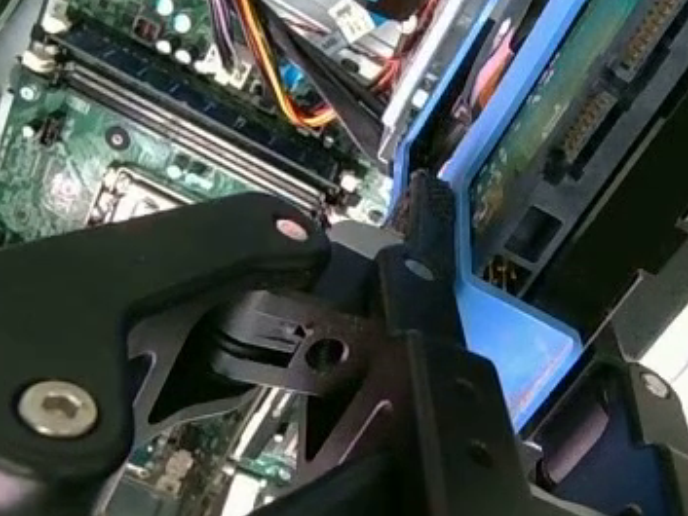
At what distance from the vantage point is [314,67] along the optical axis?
0.310 m

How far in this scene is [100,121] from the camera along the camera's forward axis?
1.277 feet

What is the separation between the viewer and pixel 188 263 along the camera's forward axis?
0.094 m

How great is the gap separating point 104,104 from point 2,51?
0.057 m

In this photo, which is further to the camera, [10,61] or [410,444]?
[10,61]

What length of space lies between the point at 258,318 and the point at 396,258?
25 millimetres

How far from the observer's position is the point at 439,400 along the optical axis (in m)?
0.084

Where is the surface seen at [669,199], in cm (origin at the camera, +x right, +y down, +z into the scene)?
(5.8, -1.0, 13.2)

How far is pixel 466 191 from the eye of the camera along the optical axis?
156 mm

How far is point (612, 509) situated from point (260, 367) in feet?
0.169

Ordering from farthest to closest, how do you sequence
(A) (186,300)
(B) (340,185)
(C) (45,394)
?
1. (B) (340,185)
2. (A) (186,300)
3. (C) (45,394)

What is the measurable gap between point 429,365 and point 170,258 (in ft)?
0.108

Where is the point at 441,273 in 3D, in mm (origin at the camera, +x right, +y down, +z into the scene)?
(15, 2, 118)

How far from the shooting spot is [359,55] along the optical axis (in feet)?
1.055

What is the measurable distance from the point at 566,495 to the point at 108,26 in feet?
1.050

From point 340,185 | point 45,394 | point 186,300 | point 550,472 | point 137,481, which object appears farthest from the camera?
point 137,481

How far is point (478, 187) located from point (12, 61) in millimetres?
310

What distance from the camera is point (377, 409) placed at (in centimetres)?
9.3

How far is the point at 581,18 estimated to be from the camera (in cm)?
13.7

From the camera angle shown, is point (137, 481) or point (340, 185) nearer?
point (340, 185)

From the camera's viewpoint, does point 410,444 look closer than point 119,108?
Yes

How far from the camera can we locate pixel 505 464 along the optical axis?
79mm

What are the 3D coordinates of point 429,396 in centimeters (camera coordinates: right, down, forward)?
(1.0, 1.5, 8.4)
